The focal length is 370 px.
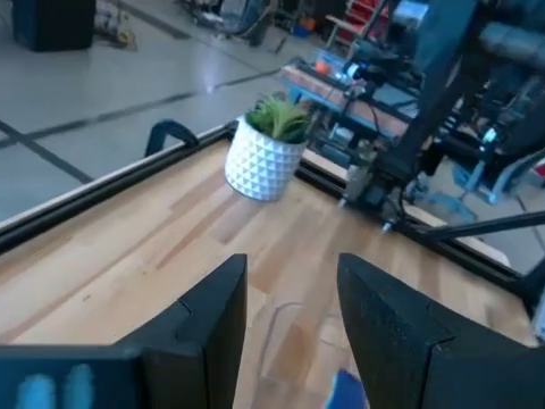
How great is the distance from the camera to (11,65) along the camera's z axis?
8.970 feet

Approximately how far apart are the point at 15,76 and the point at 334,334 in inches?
121.59

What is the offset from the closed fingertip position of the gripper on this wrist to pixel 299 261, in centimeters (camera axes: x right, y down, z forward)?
(3.5, 7.3, 48.8)

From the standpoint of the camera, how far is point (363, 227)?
0.77 meters

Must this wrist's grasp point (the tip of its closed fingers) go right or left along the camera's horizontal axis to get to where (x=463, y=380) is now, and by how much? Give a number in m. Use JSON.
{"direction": "right", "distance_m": 0.020}

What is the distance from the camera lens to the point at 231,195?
2.227 feet

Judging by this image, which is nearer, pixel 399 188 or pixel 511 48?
pixel 511 48

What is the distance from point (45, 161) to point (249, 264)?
1889 millimetres

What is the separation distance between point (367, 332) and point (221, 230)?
1.692 ft

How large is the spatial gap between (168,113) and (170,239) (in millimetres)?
2732

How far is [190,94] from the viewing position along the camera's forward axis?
3.53 meters

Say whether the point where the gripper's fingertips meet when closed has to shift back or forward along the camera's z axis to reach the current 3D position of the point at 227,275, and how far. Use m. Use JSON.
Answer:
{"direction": "back", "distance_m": 0.022}

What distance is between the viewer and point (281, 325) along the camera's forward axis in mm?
475

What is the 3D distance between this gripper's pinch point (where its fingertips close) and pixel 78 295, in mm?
375

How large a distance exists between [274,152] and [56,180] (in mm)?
1685

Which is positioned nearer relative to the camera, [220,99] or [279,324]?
[279,324]

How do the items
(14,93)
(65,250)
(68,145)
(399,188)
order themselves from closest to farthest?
(65,250) < (399,188) < (68,145) < (14,93)

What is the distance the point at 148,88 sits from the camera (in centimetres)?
328.7

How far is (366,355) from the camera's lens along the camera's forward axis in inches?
3.36

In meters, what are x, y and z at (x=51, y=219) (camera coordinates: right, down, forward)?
(-0.283, 0.020, 0.461)

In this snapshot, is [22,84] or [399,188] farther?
[22,84]

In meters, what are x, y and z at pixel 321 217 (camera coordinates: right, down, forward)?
(0.098, 0.026, 0.741)

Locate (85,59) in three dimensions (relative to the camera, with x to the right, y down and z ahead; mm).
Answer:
(-1718, -1331, 3327)

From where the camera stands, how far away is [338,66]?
193.2cm

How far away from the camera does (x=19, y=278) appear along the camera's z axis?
389mm

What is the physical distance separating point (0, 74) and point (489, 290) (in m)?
3.19

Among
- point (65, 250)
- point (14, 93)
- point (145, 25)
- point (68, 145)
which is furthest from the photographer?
point (145, 25)
